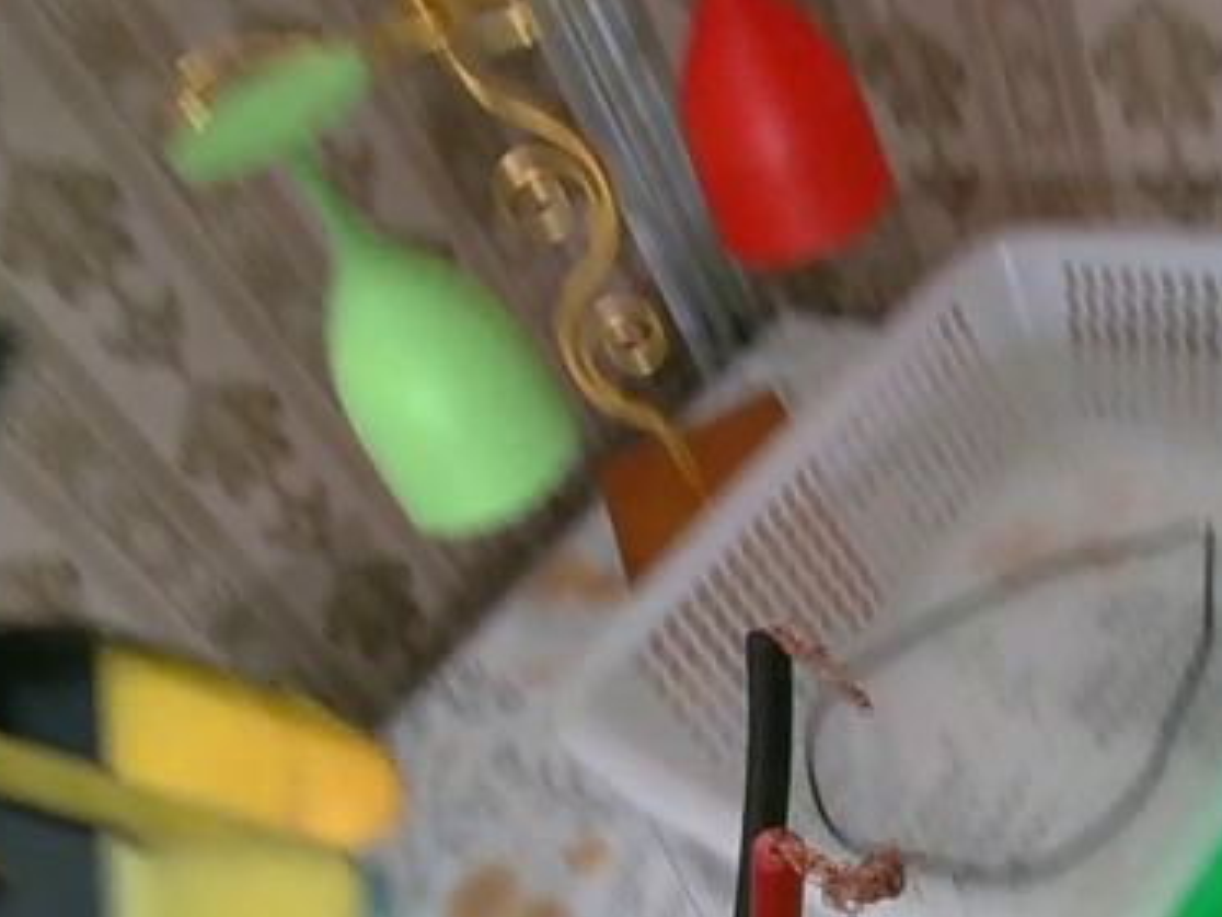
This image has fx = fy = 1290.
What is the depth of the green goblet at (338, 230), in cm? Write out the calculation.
Physical size ≈ 19.0 cm
Opposite edges: (243, 71), (511, 519)
Size in pixels = √((511 - 243)² + (519 - 71)²) = 522 px
Distance from the camera = focal length × physical size / size in pixels = 1290 × 19.0 / 522 = 47.0 cm
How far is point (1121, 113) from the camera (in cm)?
61.9
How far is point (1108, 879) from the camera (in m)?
0.484
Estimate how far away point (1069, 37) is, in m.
0.607
